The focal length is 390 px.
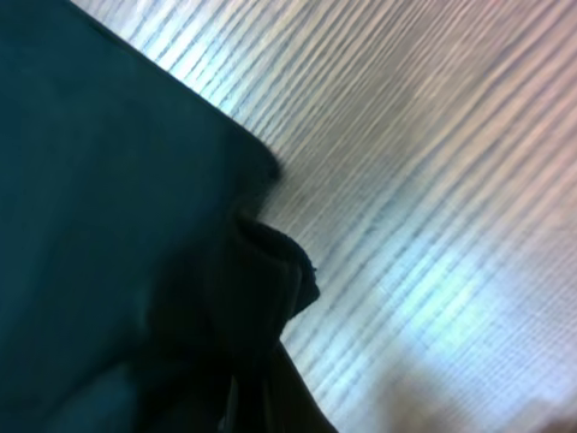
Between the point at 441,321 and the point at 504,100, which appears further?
the point at 441,321

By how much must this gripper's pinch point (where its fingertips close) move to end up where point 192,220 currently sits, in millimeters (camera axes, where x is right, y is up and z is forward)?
(-44, 32, 121)

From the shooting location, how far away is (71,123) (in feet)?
0.644

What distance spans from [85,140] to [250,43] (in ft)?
0.332

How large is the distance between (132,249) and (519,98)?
0.742 ft

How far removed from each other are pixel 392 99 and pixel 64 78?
0.173 m

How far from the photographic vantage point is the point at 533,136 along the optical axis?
222mm

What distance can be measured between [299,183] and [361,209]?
0.038 meters

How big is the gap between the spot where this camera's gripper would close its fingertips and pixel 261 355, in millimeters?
17

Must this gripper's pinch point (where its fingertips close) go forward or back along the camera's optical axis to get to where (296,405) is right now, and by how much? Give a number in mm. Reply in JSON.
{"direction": "back", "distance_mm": 33}

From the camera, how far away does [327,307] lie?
9.32 inches

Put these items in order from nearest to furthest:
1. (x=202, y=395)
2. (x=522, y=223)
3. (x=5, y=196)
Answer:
(x=202, y=395), (x=5, y=196), (x=522, y=223)

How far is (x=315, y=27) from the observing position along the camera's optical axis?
0.201 m

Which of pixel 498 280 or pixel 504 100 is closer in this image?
pixel 504 100

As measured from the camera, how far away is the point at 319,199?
221 mm

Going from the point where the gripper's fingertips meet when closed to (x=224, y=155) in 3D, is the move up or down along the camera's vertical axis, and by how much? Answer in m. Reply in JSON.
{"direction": "up", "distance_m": 0.067}

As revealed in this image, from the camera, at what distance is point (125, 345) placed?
0.778 feet

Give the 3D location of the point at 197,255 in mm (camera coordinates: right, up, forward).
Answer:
(-52, -22, 221)

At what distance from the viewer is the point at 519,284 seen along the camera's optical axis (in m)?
0.241

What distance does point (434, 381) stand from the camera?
0.829 feet

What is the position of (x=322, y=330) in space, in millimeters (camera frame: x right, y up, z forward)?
(20, -69, 240)

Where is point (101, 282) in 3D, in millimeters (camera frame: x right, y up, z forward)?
(-111, -39, 221)

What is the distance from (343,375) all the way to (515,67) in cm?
19.8

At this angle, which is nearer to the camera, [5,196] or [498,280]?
[5,196]

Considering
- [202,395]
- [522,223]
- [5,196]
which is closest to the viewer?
[202,395]

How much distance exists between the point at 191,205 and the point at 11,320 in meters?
0.133

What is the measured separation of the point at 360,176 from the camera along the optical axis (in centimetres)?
22.0
